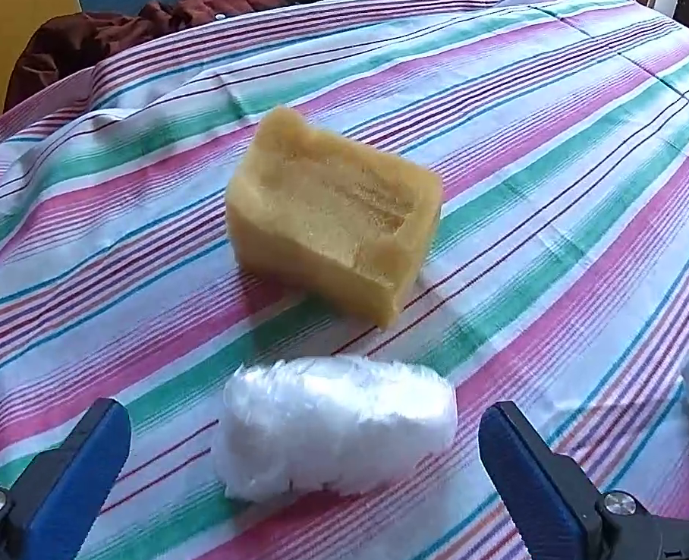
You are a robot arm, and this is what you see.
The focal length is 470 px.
Which one is deeper in the image, the striped cloth located at <611, 165> or the spot at pixel <8, 468>? the striped cloth located at <611, 165>
In this picture, how far from the camera is the yellow sponge located at <334, 215>? 160 mm
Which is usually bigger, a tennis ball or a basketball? A basketball is usually bigger than a tennis ball.
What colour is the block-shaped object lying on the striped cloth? The block-shaped object is a yellowish tan colour.
The white plastic wad located at <335, 427> is how far from the yellow sponge located at <334, 215>? 73 mm
Would you say the white plastic wad located at <335, 427> or the spot at pixel <298, 211> is farther from the camera? the spot at pixel <298, 211>
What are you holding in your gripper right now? Nothing
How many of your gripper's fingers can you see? Two fingers
